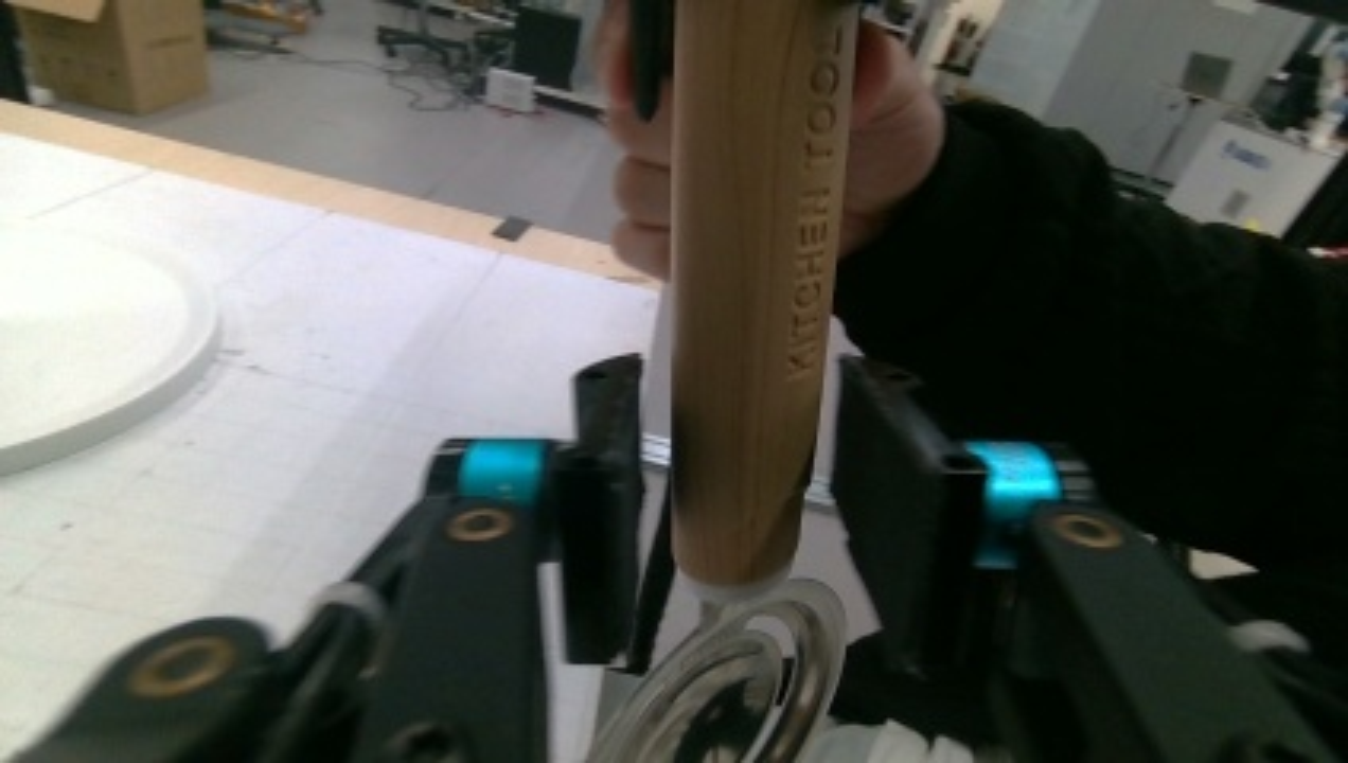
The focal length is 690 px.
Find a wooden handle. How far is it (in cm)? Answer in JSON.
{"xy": [761, 49], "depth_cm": 7.7}
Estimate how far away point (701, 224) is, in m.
0.091
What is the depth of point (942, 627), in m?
0.078
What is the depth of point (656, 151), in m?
0.164
